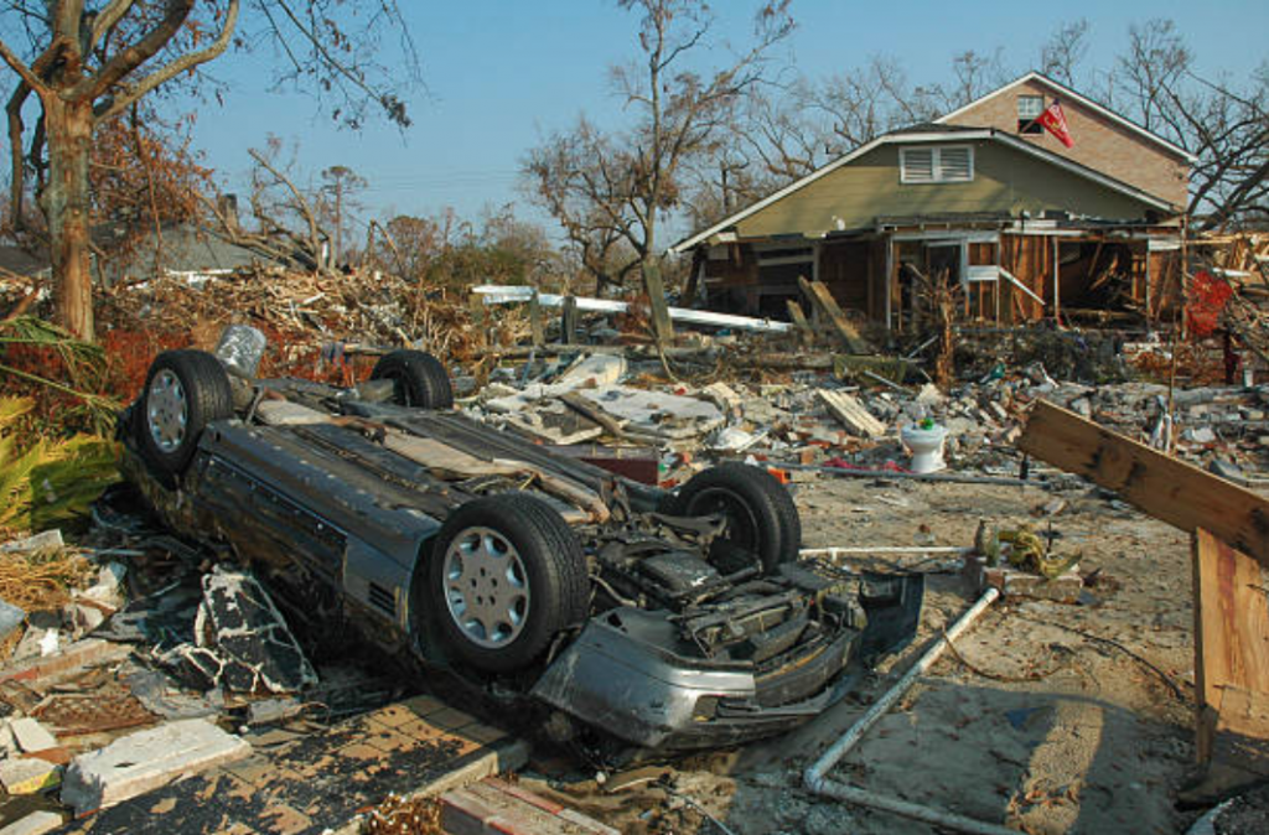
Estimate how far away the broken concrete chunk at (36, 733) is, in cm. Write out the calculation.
Edges: (11, 736), (54, 736)
True size ≈ 20.0 cm
Size in the image = 54 - 11 = 43 px
Focal length ≈ 1020 px
Depth = focal length · true size / size in the image = 1020 · 20.0 / 43 = 474.4 cm
